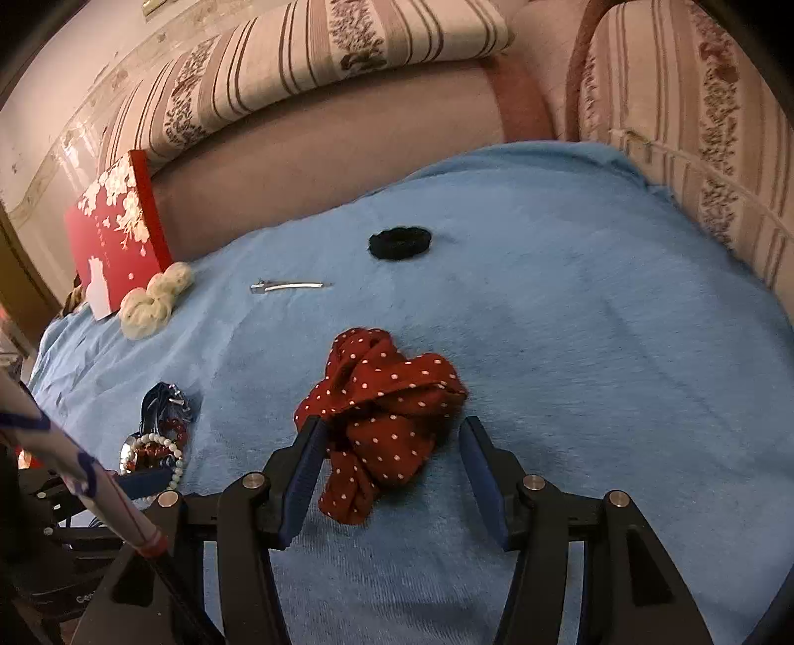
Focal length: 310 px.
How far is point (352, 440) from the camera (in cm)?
11.1
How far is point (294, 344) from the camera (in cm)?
20.1
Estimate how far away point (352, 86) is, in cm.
30.3
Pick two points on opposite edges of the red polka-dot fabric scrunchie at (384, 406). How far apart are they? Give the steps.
Physical size ≈ 5.3 cm
Opposite edges: (308, 394), (426, 459)
Apparent size = sqrt((426 - 308)^2 + (459 - 394)^2) = 135 px
